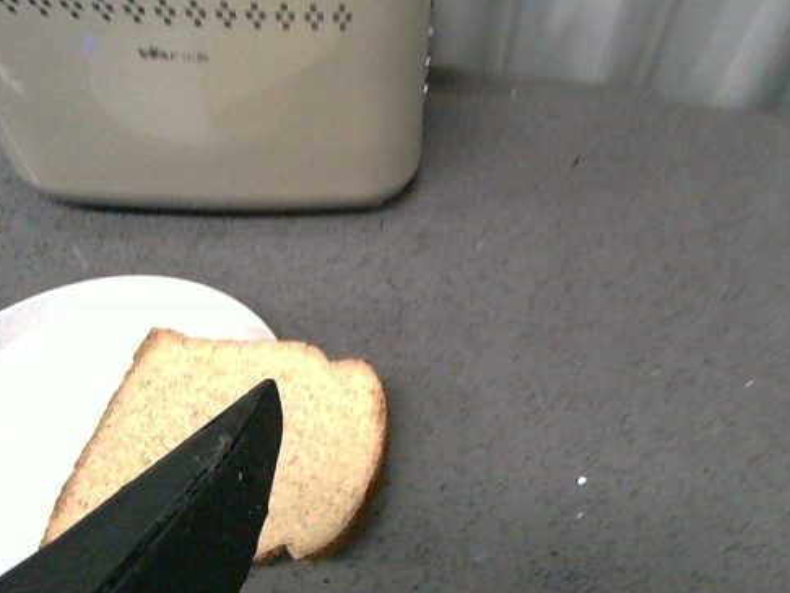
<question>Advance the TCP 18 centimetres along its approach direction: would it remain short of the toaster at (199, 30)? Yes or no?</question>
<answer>yes</answer>
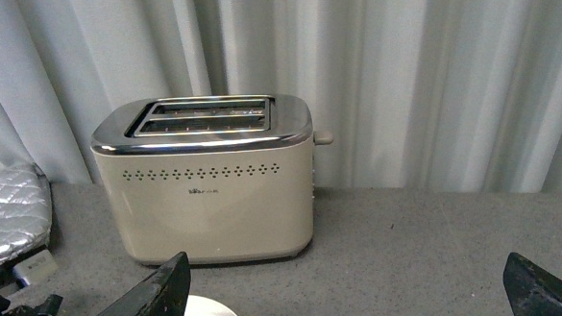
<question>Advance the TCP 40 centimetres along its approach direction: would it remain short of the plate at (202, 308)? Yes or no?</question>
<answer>no</answer>
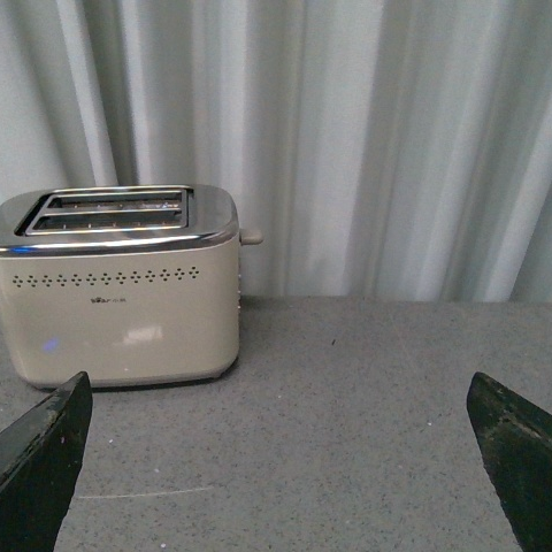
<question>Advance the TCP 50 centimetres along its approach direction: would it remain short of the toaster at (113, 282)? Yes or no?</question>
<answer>no</answer>
